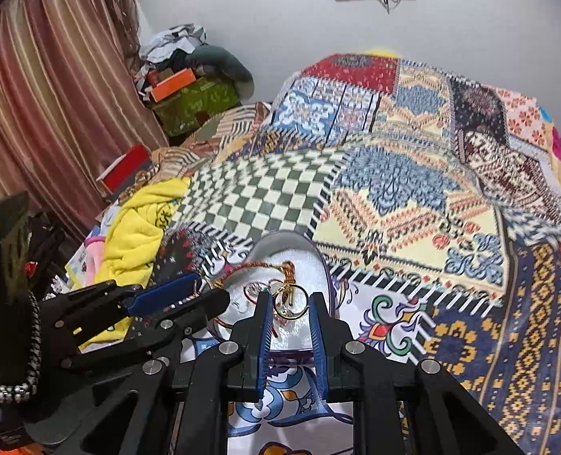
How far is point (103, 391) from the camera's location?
64 mm

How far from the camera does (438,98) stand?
1.397 feet

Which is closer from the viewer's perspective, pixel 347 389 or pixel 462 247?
pixel 347 389

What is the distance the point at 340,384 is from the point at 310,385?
97mm

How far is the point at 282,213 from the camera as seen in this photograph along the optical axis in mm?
247

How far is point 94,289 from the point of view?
138 mm

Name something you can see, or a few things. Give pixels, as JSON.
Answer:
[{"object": "striped curtain", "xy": [54, 94]}]

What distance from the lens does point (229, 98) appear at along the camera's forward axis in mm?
1541

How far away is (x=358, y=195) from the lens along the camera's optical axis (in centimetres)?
21.6

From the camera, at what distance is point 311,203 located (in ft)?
0.773

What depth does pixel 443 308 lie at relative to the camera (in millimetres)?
139

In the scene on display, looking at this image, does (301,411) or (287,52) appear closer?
(301,411)

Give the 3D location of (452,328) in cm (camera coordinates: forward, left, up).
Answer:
(13.2, -12.0, -7.0)

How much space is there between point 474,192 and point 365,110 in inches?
14.30

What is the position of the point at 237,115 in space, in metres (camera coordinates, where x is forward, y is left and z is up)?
(0.992, 0.186, 0.490)

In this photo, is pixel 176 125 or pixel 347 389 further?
pixel 176 125

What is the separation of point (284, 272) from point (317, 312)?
0.283ft

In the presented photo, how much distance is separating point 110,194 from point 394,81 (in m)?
1.229
